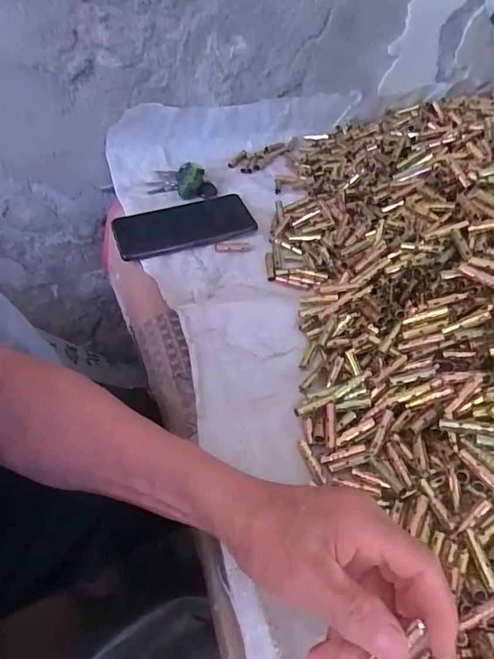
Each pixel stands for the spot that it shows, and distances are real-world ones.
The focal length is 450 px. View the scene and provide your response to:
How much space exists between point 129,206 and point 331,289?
291 millimetres

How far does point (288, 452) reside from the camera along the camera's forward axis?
373 millimetres

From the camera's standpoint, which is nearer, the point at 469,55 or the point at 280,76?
the point at 280,76

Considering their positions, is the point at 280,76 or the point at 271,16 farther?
the point at 280,76

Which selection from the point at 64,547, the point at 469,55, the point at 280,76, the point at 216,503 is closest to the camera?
the point at 216,503

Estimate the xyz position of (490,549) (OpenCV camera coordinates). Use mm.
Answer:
(171, 155, 317)

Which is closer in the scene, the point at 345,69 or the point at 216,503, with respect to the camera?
the point at 216,503

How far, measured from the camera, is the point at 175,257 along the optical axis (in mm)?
518

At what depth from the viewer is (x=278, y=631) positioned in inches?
11.09

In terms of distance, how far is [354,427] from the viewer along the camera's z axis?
378mm

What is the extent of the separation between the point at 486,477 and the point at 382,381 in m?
0.105

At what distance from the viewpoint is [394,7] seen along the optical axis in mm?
611

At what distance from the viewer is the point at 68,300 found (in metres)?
0.775

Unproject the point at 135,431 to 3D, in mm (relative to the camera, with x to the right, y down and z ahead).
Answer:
(-77, 70, 311)

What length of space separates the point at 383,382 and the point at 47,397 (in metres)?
0.274

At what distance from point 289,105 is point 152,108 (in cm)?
19.9

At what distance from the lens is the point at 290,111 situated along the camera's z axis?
0.658 metres

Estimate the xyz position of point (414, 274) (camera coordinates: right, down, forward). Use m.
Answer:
(0.154, -0.051, 0.416)

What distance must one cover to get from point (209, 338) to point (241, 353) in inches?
1.33

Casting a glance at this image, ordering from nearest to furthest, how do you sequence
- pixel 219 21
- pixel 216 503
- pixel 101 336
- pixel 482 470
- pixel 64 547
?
pixel 216 503 → pixel 482 470 → pixel 64 547 → pixel 219 21 → pixel 101 336

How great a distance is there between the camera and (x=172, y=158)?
629mm

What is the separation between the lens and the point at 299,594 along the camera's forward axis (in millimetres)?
233

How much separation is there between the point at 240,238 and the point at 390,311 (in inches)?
8.34
